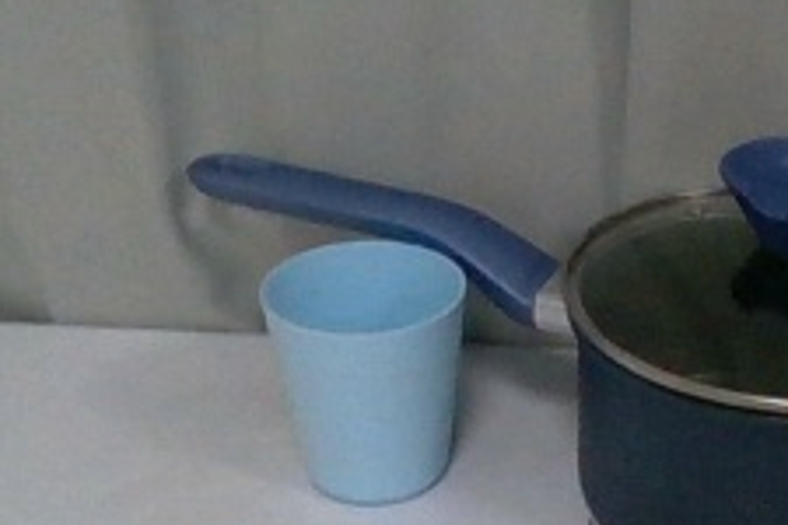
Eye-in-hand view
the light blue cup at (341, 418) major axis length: 0.102 m.
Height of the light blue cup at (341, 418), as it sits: 0.086 m.
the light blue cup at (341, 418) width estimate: 0.065 m.
